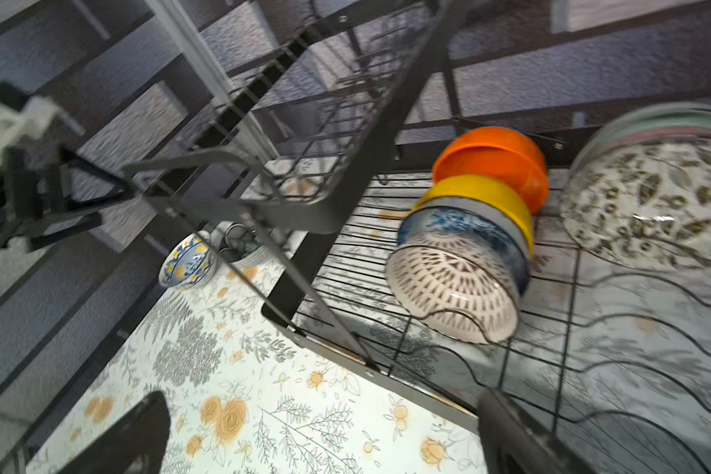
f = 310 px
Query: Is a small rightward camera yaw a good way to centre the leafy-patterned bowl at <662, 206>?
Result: yes
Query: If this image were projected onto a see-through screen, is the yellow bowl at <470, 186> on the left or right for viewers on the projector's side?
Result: right
